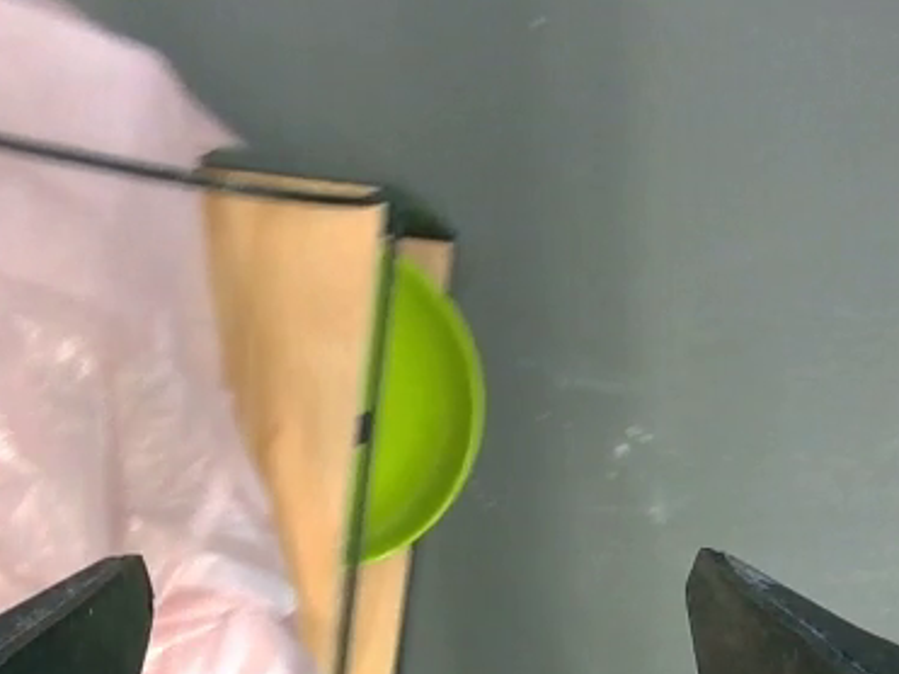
Measured along the approach axis, the fingertips are short of the green bowl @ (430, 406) by 21.0 cm.
Relative to the jaws, the side-to-side position of the green bowl is 0.7 cm to the right.
